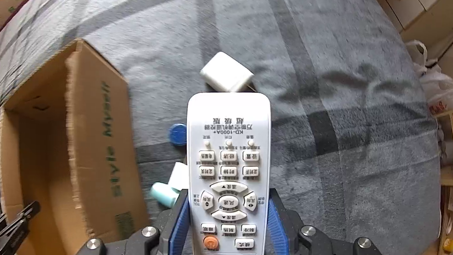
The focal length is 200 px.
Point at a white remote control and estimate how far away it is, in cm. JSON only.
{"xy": [228, 125], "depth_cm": 10.4}
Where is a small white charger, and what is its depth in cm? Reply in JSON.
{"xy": [224, 74], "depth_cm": 21.9}
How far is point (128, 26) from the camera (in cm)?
26.1
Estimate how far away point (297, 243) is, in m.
0.070
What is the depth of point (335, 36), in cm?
23.3
